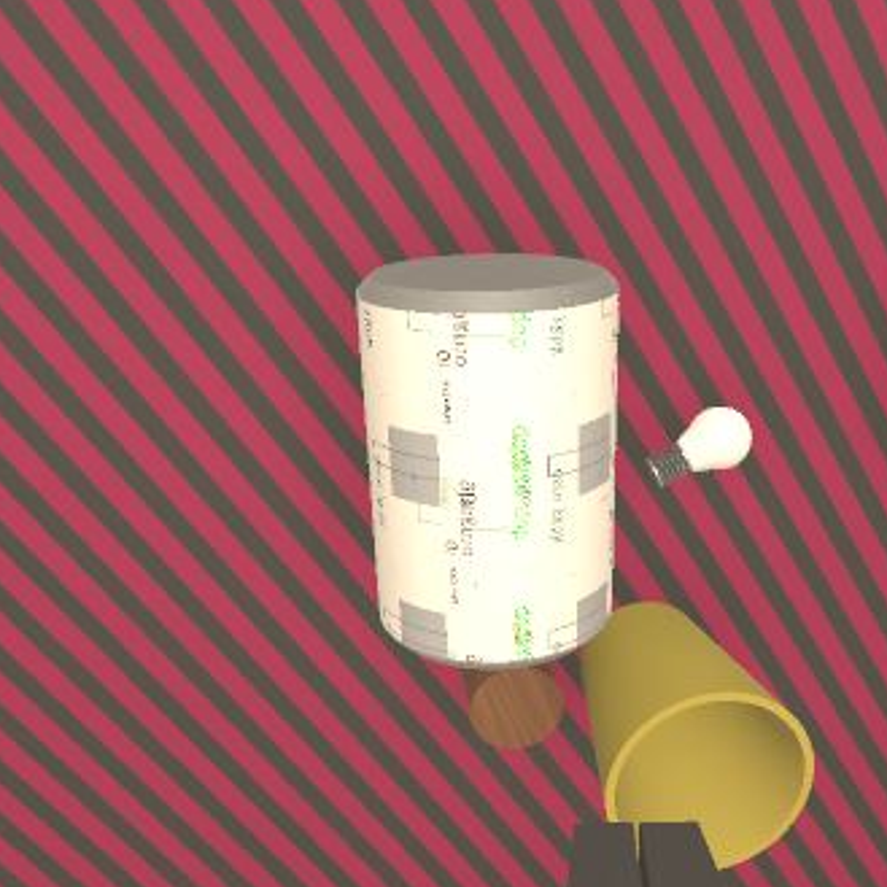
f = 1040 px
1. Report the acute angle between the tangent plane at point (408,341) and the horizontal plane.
Approximately 43 deg
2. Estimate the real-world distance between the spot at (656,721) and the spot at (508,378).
Approximately 11.3 cm
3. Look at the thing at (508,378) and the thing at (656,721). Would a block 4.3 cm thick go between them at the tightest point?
No
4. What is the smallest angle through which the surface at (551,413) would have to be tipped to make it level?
Approximately 18 deg
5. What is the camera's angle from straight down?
Approximately 19 deg
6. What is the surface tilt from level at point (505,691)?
Approximately 0 deg
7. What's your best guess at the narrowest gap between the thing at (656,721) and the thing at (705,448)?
Approximately 4.7 cm
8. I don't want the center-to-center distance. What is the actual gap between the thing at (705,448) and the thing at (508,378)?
Approximately 2.4 cm
